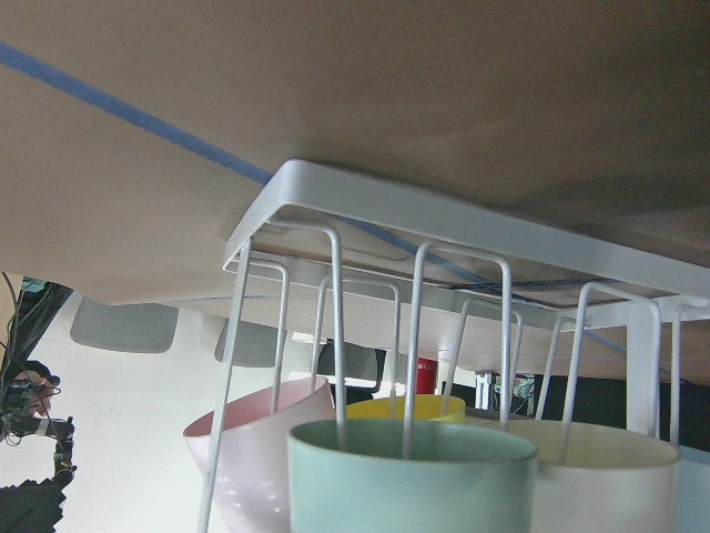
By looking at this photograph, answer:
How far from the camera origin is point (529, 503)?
138 millimetres

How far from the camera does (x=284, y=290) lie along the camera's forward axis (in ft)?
0.863

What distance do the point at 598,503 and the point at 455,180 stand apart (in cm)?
11.1

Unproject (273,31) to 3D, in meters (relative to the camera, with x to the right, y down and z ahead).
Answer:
(-0.016, -0.048, 0.103)

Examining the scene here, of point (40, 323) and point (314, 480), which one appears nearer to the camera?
point (314, 480)

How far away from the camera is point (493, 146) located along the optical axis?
14.0cm

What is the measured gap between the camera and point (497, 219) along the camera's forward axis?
183 mm

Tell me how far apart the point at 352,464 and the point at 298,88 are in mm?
92

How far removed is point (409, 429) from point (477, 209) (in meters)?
0.081

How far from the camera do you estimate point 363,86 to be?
4.64 inches

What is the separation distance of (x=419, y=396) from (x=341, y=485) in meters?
0.205

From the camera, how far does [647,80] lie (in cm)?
10.5

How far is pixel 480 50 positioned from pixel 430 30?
0.44 inches

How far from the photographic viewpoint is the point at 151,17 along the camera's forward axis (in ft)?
0.336

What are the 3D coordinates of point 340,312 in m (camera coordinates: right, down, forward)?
(-0.006, 0.015, 0.185)

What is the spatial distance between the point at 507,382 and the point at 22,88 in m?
0.189

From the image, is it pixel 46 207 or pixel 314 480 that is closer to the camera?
pixel 314 480

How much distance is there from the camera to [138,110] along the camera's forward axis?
14.1 cm

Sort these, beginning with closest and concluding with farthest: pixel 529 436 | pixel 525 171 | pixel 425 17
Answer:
pixel 425 17, pixel 525 171, pixel 529 436

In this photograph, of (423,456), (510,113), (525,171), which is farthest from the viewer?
(423,456)

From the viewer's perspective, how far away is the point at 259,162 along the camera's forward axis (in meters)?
0.167

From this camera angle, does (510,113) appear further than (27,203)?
No

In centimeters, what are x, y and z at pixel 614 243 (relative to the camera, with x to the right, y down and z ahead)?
(10.3, -1.0, 20.6)
